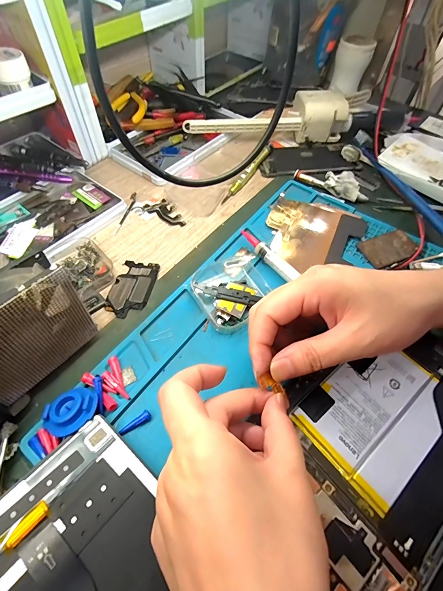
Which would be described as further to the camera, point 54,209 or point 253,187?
point 253,187

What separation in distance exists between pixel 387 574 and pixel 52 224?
1.291ft

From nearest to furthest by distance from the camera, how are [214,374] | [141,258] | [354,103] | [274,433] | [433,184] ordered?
[274,433] < [214,374] < [141,258] < [433,184] < [354,103]

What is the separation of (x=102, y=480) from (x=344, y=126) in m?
0.49

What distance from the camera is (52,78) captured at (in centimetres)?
30.7

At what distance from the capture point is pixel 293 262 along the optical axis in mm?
308

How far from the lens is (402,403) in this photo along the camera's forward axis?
226 millimetres

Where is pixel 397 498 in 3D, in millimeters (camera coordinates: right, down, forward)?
(112, 129, 192)

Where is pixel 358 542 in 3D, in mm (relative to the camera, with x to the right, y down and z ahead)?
(81, 146, 179)

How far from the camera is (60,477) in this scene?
0.18m

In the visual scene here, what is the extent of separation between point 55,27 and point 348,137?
36.6cm

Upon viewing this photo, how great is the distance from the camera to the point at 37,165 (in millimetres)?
358

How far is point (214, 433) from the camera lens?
0.14m

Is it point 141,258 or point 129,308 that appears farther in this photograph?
point 141,258

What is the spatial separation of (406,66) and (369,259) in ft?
3.32

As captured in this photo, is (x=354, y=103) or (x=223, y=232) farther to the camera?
(x=354, y=103)

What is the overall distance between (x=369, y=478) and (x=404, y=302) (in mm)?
117

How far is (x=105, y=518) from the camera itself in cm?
17.4

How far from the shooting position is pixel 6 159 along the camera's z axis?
0.37 metres

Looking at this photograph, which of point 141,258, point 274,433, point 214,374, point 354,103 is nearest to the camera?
point 274,433

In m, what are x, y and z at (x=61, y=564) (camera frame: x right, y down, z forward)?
(-0.085, 0.143, 0.161)

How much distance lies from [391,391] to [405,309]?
8.2 cm

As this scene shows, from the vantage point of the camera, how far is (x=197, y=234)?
335 mm
